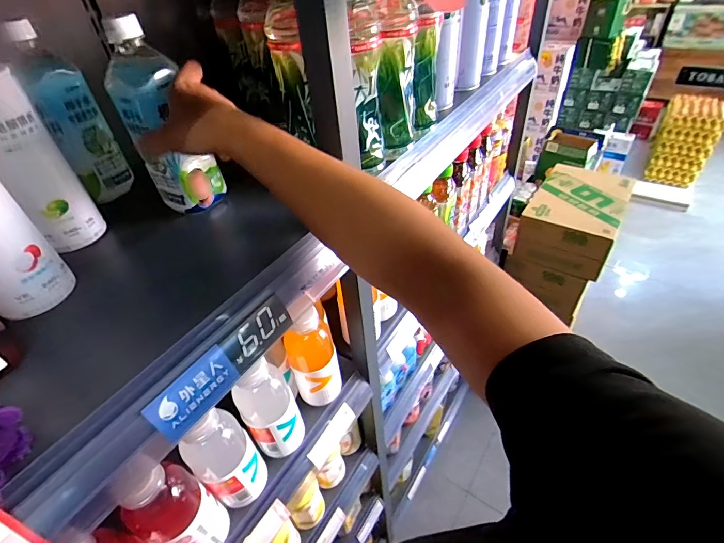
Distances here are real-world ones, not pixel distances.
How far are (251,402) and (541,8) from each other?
38.56 inches

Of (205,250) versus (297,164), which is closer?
(297,164)

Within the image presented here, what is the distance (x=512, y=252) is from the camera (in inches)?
50.24

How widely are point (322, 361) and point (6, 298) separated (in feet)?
1.072

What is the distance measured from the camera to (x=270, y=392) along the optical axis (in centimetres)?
44.9

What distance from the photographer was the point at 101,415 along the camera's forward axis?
0.265 metres

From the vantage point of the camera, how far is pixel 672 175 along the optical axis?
1875 millimetres

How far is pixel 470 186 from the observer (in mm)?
800

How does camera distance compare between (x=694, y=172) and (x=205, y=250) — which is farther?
(x=694, y=172)

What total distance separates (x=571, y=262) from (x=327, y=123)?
99.1cm

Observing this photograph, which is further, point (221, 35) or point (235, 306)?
point (221, 35)

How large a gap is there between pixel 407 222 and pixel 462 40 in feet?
1.809

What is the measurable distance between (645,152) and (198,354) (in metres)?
2.712

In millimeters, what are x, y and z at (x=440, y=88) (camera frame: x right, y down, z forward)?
(131, -306, 632)

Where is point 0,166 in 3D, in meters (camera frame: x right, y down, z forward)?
(-0.329, -0.095, 0.343)

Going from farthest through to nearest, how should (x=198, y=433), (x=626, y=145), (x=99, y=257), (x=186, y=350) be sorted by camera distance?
(x=626, y=145), (x=99, y=257), (x=198, y=433), (x=186, y=350)

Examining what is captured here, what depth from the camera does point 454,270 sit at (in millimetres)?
290

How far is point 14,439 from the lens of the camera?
24.3 centimetres

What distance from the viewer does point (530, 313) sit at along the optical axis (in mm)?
274

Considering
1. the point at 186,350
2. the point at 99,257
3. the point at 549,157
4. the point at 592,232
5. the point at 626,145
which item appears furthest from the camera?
the point at 626,145

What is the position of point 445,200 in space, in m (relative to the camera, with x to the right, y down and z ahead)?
(0.160, -0.137, 0.721)

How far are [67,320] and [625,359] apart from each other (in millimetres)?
2096

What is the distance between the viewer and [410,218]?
30.1cm
